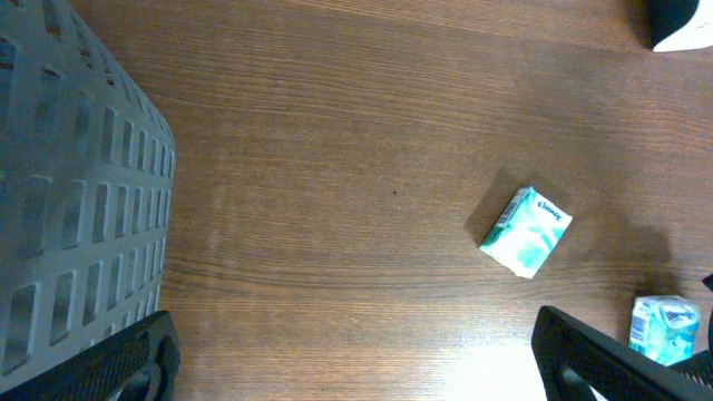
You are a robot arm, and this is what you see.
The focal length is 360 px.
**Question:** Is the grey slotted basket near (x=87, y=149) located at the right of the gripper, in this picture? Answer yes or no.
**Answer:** No.

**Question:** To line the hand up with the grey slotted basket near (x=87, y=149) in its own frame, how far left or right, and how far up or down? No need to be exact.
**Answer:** Left: 112 millimetres, up: 26 millimetres.

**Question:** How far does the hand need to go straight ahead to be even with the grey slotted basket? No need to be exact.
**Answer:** Approx. 72 millimetres.

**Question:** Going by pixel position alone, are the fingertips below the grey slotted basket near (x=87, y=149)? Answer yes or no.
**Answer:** Yes.

